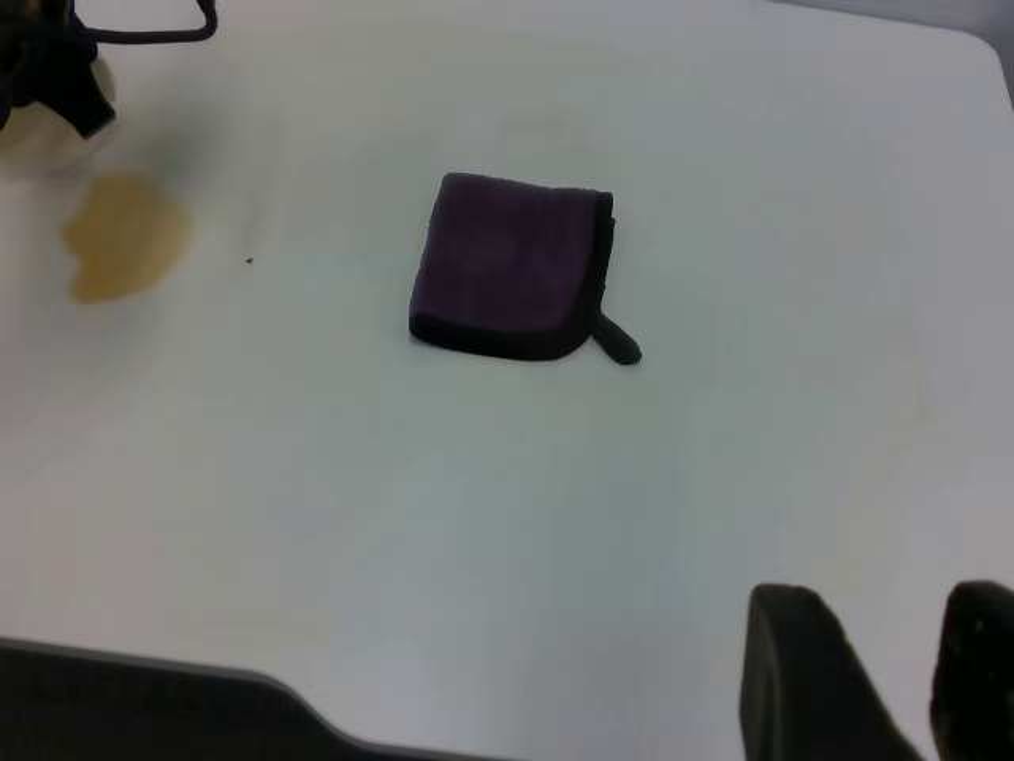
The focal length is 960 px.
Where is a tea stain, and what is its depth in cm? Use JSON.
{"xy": [125, 238], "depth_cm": 58.6}
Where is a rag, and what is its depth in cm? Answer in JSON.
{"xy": [507, 270], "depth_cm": 57.8}
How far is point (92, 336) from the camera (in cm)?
54.8
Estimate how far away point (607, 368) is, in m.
0.565
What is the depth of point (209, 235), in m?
0.593
